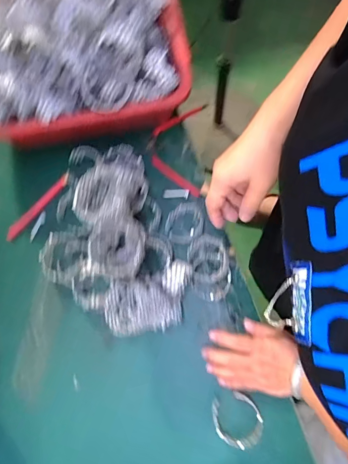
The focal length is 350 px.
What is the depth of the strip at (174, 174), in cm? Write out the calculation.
Endpoints: (151, 157), (199, 195)
True span ≈ 10.0 cm
Apparent span = sqrt((199 - 151)^2 + (195 - 157)^2) = 61 px
Distance from the camera = focal length * true span / apparent span = 350 * 10.0 / 61 = 57.4 cm
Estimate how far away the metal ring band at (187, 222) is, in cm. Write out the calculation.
Endpoints: (185, 201), (185, 244)
True span ≈ 6.6 cm
Apparent span = 244 - 201 = 43 px
Distance from the camera = focal length * true span / apparent span = 350 * 6.6 / 43 = 53.7 cm
